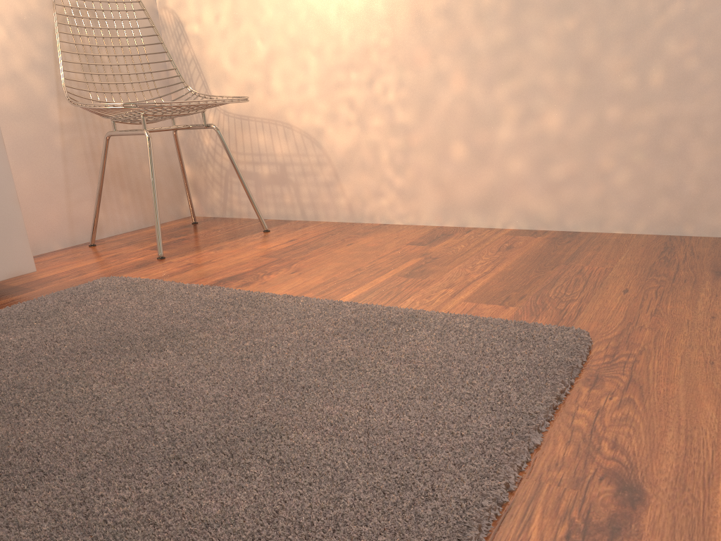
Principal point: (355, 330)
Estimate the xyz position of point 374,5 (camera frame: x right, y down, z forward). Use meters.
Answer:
(0.06, -1.06, 2.03)

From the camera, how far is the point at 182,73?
8.28 ft

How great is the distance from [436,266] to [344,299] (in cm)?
34

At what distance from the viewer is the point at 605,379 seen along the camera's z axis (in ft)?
3.13

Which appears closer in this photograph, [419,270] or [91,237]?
[419,270]

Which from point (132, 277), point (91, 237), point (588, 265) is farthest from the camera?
point (91, 237)

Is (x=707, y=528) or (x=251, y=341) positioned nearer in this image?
(x=707, y=528)

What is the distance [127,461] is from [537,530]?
50 cm

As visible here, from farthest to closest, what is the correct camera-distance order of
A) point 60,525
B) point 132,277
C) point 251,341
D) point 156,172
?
point 156,172
point 132,277
point 251,341
point 60,525

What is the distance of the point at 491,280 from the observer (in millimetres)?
1504

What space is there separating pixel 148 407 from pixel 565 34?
158cm

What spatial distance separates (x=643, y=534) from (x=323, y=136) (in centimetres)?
195

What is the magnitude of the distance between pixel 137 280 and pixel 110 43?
1.20 m

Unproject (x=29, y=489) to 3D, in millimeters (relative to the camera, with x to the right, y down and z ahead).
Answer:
(-387, 188, 738)

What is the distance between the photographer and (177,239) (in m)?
2.26

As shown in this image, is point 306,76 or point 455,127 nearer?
point 455,127

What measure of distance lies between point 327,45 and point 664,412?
179 centimetres

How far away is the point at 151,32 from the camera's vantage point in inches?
97.1

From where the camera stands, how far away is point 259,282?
5.35 feet

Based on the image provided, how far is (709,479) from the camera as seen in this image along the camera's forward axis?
0.70 meters

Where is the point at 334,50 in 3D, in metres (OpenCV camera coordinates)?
(-0.08, -0.97, 2.15)

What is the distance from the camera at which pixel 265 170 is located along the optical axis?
247 cm

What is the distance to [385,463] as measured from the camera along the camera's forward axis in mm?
741
